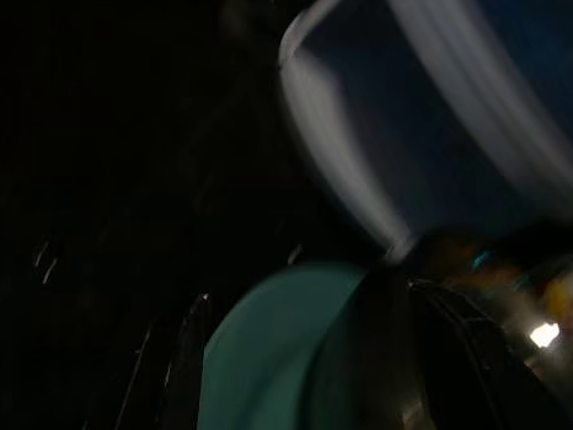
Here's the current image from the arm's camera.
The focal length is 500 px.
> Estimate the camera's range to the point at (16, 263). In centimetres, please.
about 16.2 centimetres
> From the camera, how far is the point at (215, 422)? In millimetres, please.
about 171 millimetres
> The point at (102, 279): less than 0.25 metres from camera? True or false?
true
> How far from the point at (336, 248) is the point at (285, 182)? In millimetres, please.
about 53 millimetres
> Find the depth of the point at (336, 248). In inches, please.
about 12.6 inches
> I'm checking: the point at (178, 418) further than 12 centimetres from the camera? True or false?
false
